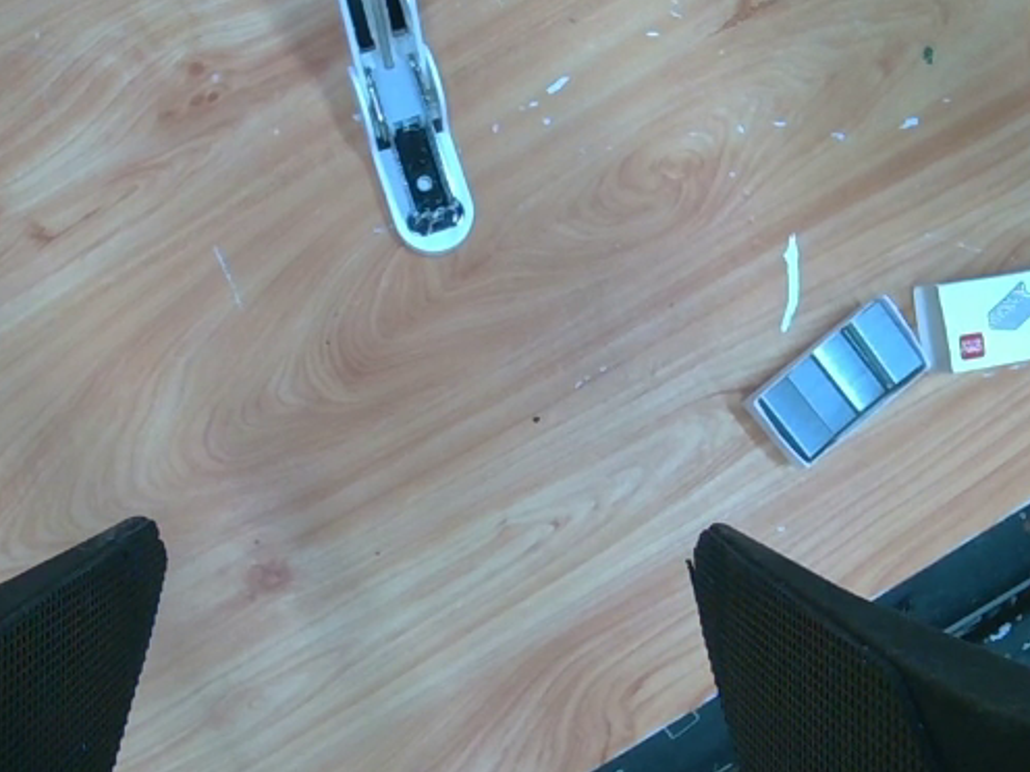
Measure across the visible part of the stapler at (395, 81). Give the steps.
Physical size: about 2.7 cm
Endpoints: (356, 91), (437, 71)
Size in pixels = sqrt((437 - 356)^2 + (91 - 71)^2) = 83 px
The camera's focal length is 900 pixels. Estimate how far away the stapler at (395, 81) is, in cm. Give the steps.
Distance from the camera = focal length * physical size / size in pixels = 900 * 2.7 / 83 = 29.3 cm
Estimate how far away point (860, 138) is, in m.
0.31
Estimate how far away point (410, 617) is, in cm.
30.9
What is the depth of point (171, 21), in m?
0.31
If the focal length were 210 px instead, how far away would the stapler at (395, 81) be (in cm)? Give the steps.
Distance from the camera = focal length * physical size / size in pixels = 210 * 2.7 / 83 = 6.8 cm
